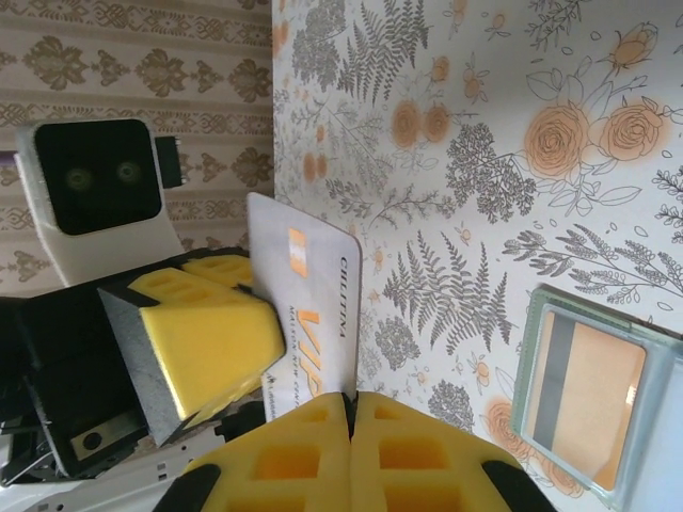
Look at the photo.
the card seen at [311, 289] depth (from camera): 9.7cm
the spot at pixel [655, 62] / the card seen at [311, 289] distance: 20.0cm
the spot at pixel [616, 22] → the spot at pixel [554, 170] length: 7.5cm
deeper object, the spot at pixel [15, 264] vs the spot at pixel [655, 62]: The spot at pixel [15, 264]
